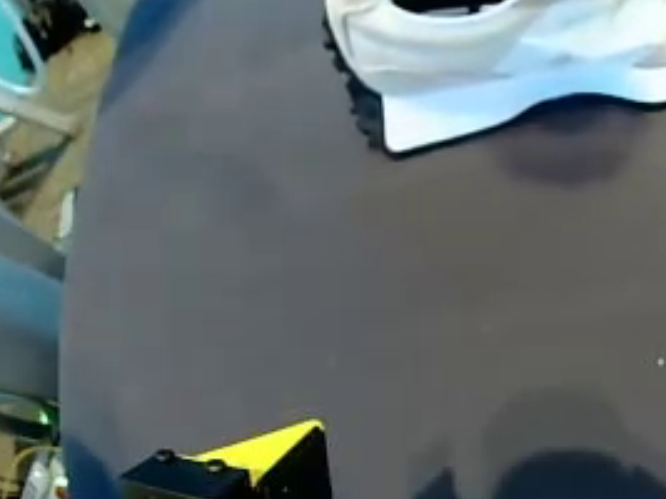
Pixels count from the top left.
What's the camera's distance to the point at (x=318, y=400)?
27.2 centimetres
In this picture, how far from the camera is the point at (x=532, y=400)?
22.8 centimetres
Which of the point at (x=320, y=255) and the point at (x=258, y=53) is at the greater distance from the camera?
the point at (x=258, y=53)
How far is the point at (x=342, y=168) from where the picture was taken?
31.6 centimetres
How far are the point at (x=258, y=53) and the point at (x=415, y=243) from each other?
21.0 centimetres
